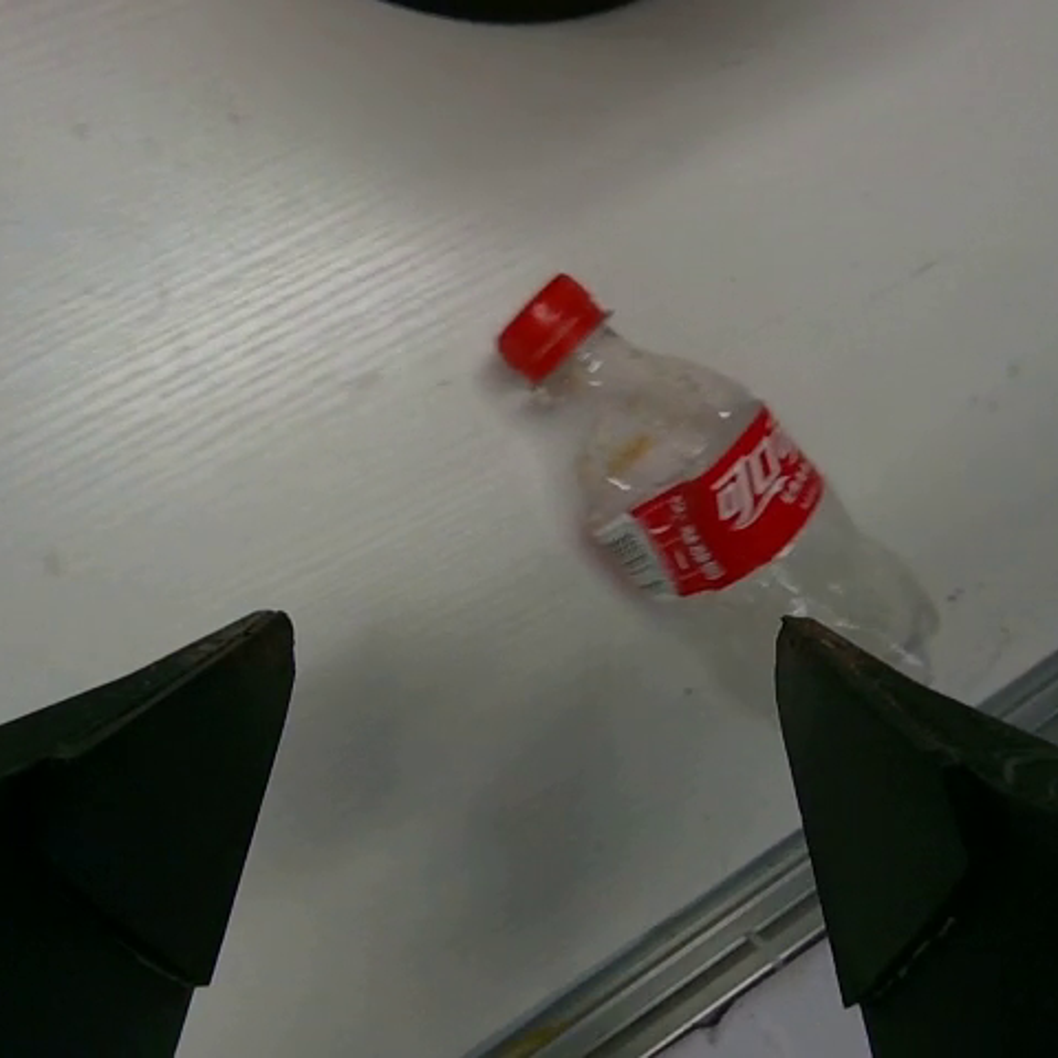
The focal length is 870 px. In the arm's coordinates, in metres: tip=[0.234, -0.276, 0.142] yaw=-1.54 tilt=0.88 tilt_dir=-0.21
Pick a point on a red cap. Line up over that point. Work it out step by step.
Red cap: at (560, 318)
Going straight down, the gripper lands at: (436, 576)
Gap right in the image ~ 0.028 m
Gap up in the image ~ 0.073 m
Image right, in the arm's axes = (cos(yaw), sin(yaw)) = (cos(-1.54), sin(-1.54)) = (0.031, -1.000)
Image up, in the arm's axes = (-sin(yaw), cos(yaw)) = (1.000, 0.031)
Move = gap right * image right + gap up * image up = 0.028 * (0.031, -1.000) + 0.073 * (1.000, 0.031) = (0.074, -0.026) m
Goal = tip + move = (0.234, -0.276) + (0.074, -0.026) = (0.308, -0.302) m
Distance to move = sqrt(0.074**2 + (-0.026)**2) = 0.078 m
Lined up already (within 0.02 m)? 0.078 >= 0.02, so no
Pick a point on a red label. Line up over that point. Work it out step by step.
Red label: at (717, 527)
Going straight down, the gripper lands at: (436, 576)
Gap right in the image ~ 0.071 m
Gap up in the image ~ 0.016 m
Image right, in the arm's axes = (cos(yaw), sin(yaw)) = (cos(-1.54), sin(-1.54)) = (0.031, -1.000)
Image up, in the arm's axes = (-sin(yaw), cos(yaw)) = (1.000, 0.031)
Move = gap right * image right + gap up * image up = 0.071 * (0.031, -1.000) + 0.016 * (1.000, 0.031) = (0.018, -0.071) m
Goal = tip + move = (0.234, -0.276) + (0.018, -0.071) = (0.252, -0.347) m
Distance to move = sqrt(0.018**2 + (-0.071)**2) = 0.073 m
Lined up already (within 0.02 m)? 0.073 >= 0.02, so no
